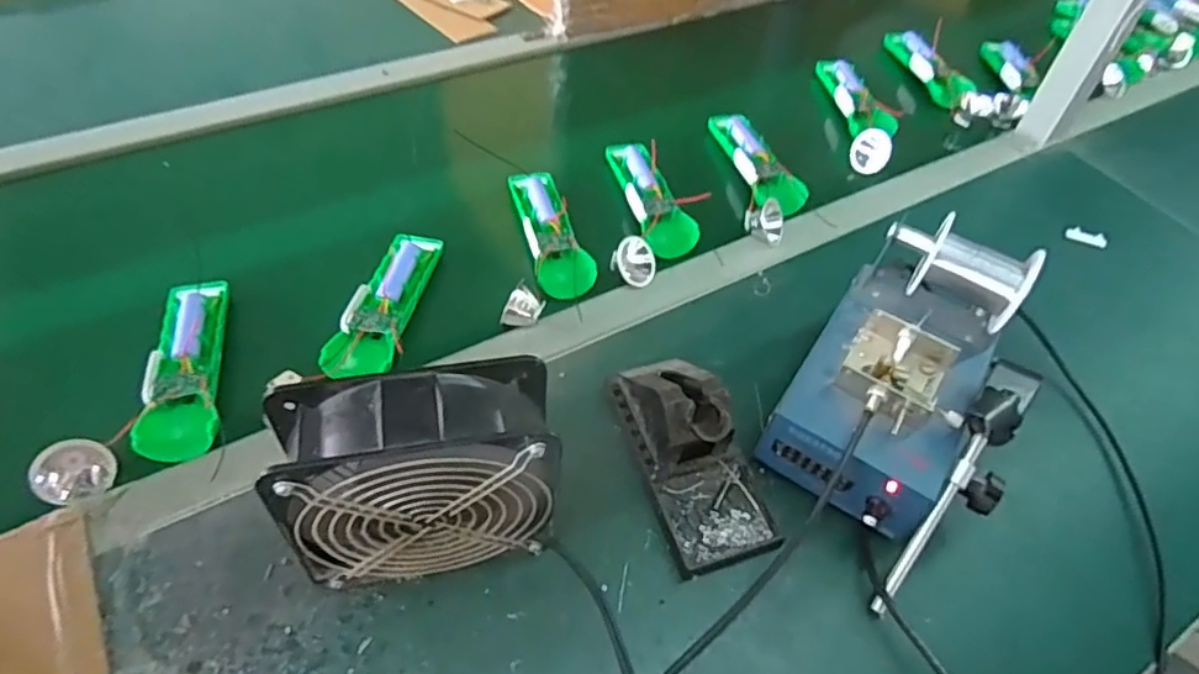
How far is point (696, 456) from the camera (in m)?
0.470
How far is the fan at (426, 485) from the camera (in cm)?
41.8
